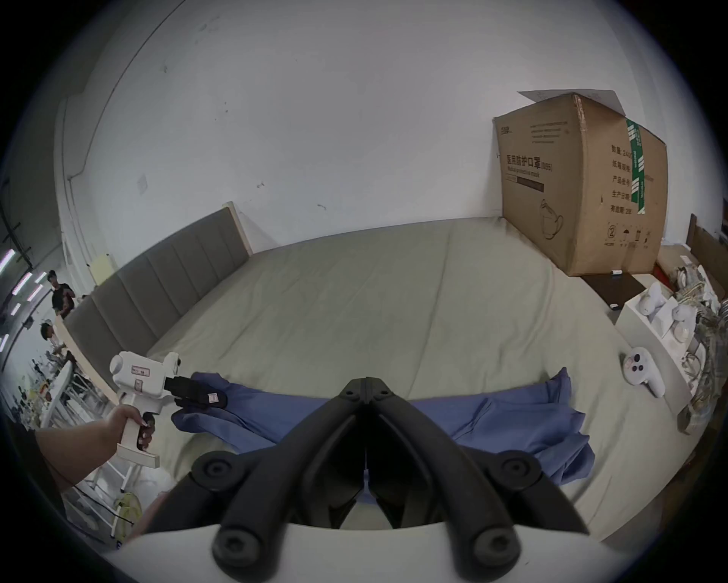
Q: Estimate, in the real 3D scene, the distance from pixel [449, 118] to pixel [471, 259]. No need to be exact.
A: Around 0.70 meters.
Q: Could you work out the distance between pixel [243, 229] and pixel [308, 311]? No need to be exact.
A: Around 1.04 meters.
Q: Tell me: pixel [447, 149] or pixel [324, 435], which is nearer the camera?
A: Pixel [324, 435].
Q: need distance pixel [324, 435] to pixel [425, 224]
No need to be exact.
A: Around 1.02 meters.
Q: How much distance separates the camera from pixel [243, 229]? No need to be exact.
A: Around 1.24 meters.
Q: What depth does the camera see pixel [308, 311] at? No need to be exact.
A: Around 0.56 meters.
